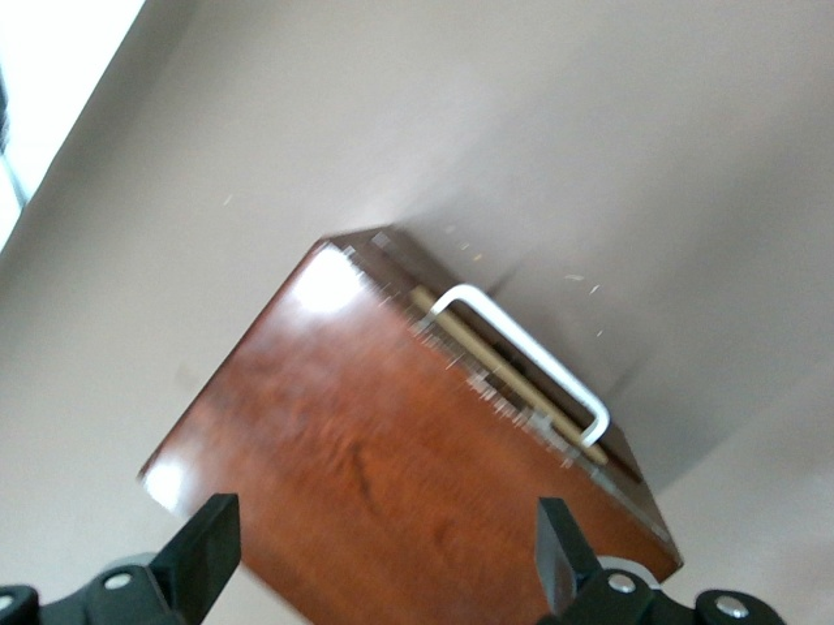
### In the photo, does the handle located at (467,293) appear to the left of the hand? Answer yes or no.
no

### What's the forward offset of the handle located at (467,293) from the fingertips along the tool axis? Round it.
23 centimeters

